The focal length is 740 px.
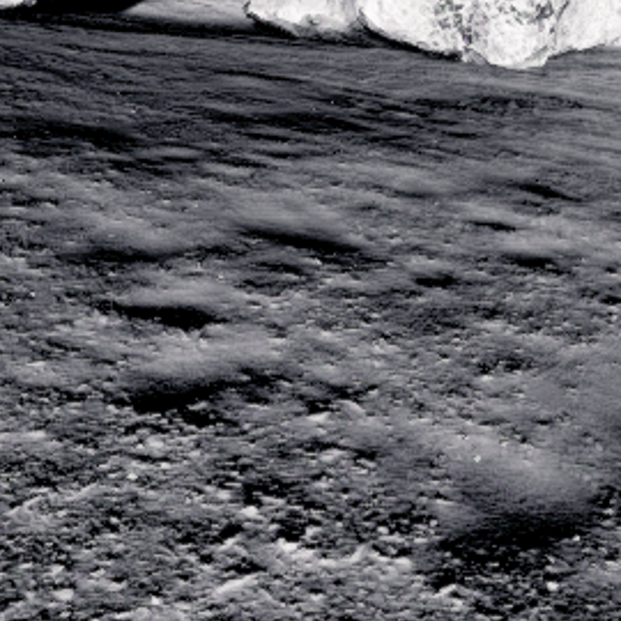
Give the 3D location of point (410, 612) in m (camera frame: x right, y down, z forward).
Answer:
(0.48, 1.31, 3.51)

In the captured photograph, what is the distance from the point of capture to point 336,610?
3508mm

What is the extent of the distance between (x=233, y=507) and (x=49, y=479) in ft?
3.00

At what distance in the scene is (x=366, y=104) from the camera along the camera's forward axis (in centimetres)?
1436

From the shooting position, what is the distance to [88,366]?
507 cm

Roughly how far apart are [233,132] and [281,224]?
3840mm

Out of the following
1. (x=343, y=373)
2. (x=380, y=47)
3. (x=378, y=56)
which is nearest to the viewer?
(x=343, y=373)

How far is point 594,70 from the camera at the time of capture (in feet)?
75.4

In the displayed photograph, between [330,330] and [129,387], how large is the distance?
4.98 feet

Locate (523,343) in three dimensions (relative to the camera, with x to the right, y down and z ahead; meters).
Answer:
(1.72, 0.25, 5.80)

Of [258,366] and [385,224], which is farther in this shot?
[385,224]

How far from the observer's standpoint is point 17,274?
6142mm

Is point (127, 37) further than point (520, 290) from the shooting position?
Yes

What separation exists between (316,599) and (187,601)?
0.54 m

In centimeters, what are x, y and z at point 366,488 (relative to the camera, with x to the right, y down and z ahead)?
(34, 93, 421)

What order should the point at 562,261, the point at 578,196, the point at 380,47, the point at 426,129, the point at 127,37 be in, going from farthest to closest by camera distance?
the point at 380,47 > the point at 127,37 > the point at 426,129 > the point at 578,196 > the point at 562,261

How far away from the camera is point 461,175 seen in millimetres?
10099

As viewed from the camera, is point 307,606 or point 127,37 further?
point 127,37

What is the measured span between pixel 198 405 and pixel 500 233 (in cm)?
455

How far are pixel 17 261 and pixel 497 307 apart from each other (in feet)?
12.9

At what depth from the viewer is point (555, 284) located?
6.94 metres

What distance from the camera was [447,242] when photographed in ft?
25.1

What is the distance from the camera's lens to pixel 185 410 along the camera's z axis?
15.5 ft
